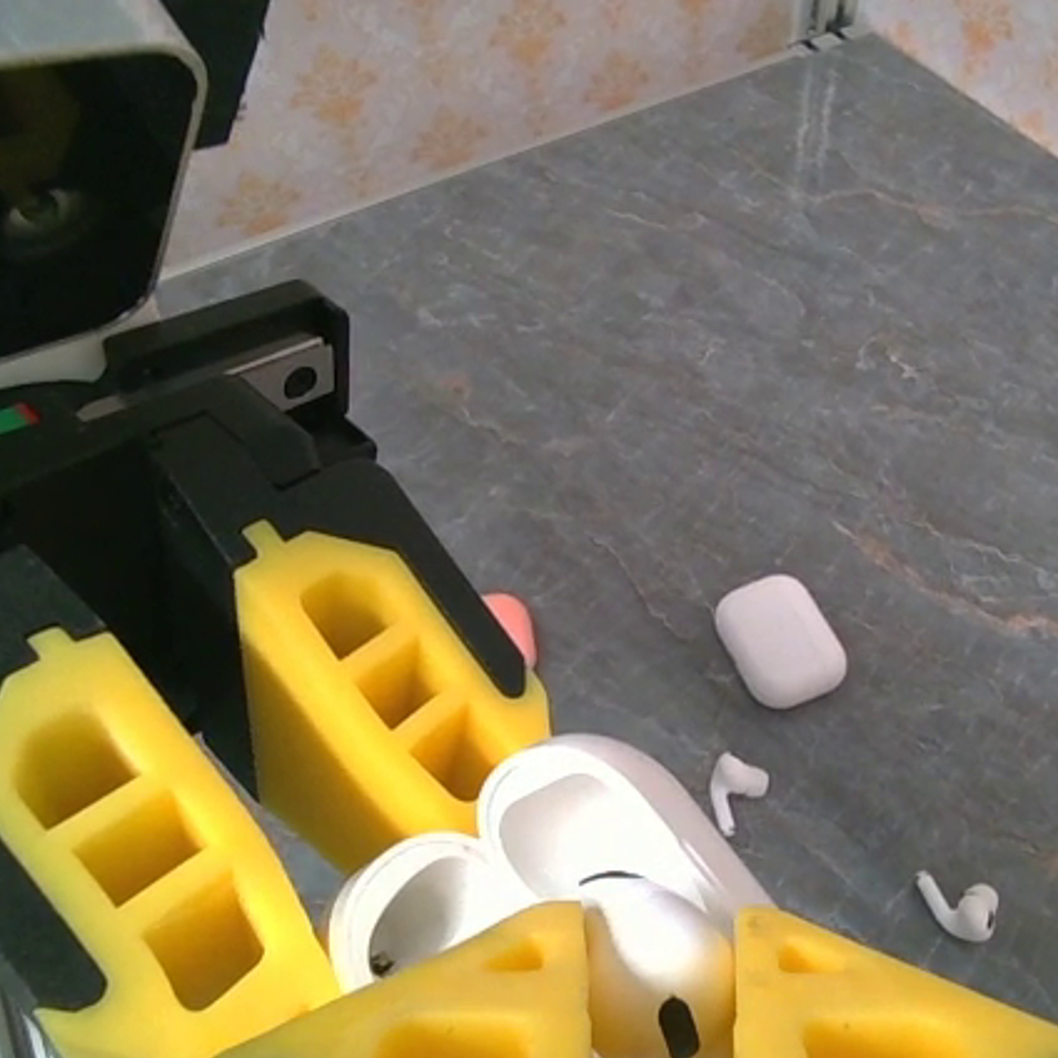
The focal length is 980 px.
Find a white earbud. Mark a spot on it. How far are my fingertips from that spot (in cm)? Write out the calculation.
Where the fingertips would meet: pixel (672, 957), depth ≈ 9.3 cm
White earbud: pixel (971, 922), depth ≈ 36.0 cm
Ahead = object depth − fingertip depth = 36.0 − 9.3 = 26.7 cm
Right of the fingertips ≈ 11.2 cm
Down from the fingertips ≈ 8.8 cm
Straight-line distance = √(ahead² + right² + down²) = √(26.7² + 11.2² + 8.8²) = 30.3 cm
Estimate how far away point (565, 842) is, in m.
0.105
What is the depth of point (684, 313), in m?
0.562
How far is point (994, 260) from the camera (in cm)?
58.8
